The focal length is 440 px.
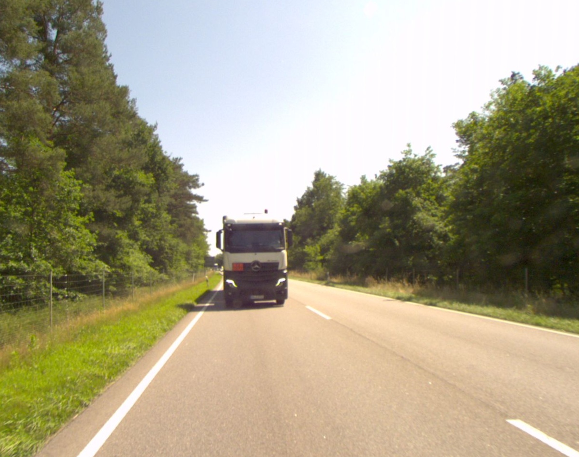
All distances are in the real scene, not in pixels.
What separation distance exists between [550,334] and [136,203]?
24.6m

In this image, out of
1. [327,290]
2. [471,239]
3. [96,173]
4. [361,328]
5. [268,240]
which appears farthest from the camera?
[327,290]

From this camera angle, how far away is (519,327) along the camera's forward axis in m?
11.3

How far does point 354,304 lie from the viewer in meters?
17.8

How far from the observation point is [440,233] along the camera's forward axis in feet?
104

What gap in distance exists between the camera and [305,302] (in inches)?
753

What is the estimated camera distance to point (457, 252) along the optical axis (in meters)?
23.1

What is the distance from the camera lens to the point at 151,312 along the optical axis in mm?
15845

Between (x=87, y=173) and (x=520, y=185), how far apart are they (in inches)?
984

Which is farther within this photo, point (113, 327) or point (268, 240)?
point (268, 240)

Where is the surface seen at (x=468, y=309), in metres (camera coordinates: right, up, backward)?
(5.59, -2.65, -14.61)

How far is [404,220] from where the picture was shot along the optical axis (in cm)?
3979

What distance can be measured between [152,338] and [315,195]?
7296 cm

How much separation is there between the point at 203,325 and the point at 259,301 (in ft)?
27.7

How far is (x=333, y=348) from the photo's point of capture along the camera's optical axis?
857cm

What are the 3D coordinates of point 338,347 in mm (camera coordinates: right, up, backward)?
(932, -2383, -8706)

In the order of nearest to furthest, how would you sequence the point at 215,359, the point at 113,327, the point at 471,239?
the point at 215,359 < the point at 113,327 < the point at 471,239

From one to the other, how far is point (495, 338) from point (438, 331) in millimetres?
1238

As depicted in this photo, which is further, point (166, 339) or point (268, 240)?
point (268, 240)

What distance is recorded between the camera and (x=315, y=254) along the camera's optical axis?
6908 centimetres

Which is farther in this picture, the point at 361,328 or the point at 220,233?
the point at 220,233

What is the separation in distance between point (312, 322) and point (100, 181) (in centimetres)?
2126

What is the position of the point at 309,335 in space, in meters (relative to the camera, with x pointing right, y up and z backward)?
(0.42, -2.55, -10.22)
